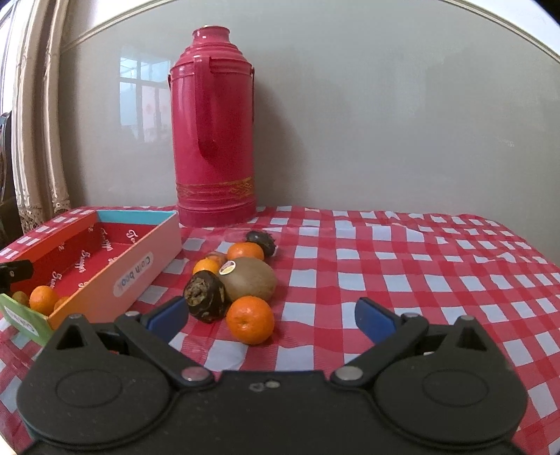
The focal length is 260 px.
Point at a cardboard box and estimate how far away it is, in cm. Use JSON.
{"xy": [102, 258], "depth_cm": 33.2}
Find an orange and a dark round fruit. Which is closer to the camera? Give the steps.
Orange: at (249, 318), depth ≈ 19.3 cm
Dark round fruit: at (209, 302), depth ≈ 21.9 cm
Comparison: 19.3 < 21.9
Answer: orange
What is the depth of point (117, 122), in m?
0.547
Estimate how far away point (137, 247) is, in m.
0.250
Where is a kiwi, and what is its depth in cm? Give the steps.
Pixel: (251, 277)
Edges: (219, 279), (276, 279)
Size in the image = 276 − 219 = 57 px
Real size ≈ 5.4 cm
Depth = focal length × real size / size in the image = 260 × 5.4 / 57 = 24.6 cm
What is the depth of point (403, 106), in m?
0.442
